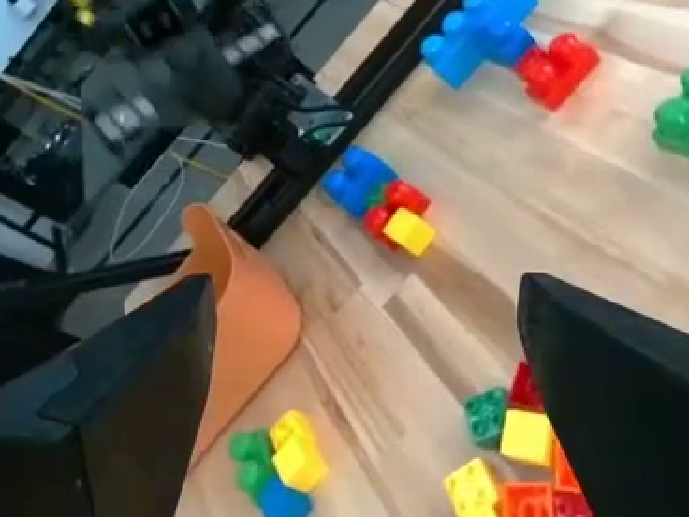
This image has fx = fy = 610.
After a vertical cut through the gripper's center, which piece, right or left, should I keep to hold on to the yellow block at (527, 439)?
Right.
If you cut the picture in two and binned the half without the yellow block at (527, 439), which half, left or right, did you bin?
Left.
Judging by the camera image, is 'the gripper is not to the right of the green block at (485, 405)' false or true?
True.
